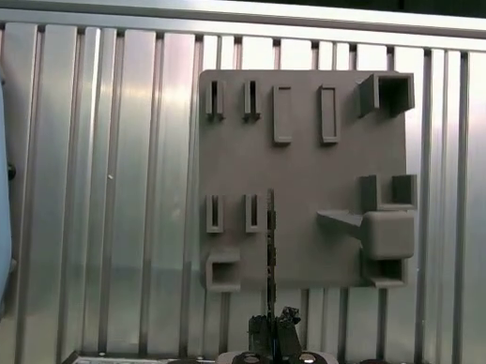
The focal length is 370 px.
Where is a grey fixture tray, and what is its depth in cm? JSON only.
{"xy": [316, 137], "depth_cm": 37.0}
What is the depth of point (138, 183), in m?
0.368
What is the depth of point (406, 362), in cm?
37.4
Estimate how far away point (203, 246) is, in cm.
36.4
